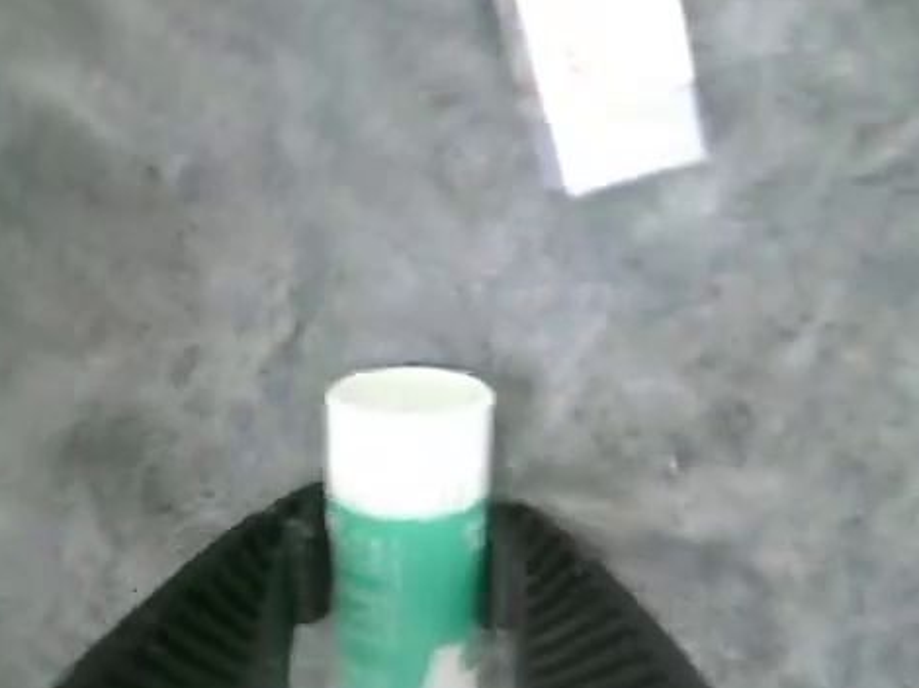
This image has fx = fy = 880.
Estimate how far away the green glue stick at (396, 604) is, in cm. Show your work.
Real size ≈ 1.9 cm
Endpoints: (332, 602), (477, 608)
Size in the image = sqrt((477 - 332)^2 + (608 - 602)^2) = 145 px
Distance from the camera = focal length * real size / size in the image = 880 * 1.9 / 145 = 11.5 cm
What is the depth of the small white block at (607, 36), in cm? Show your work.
Real size ≈ 2.0 cm
Endpoints: (520, 53), (686, 22)
Size in the image = sqrt((686 - 520)^2 + (53 - 22)^2) = 169 px
Distance from the camera = focal length * real size / size in the image = 880 * 2.0 / 169 = 10.4 cm
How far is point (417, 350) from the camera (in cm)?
11.6
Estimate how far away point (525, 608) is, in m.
0.103
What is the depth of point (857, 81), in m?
0.109
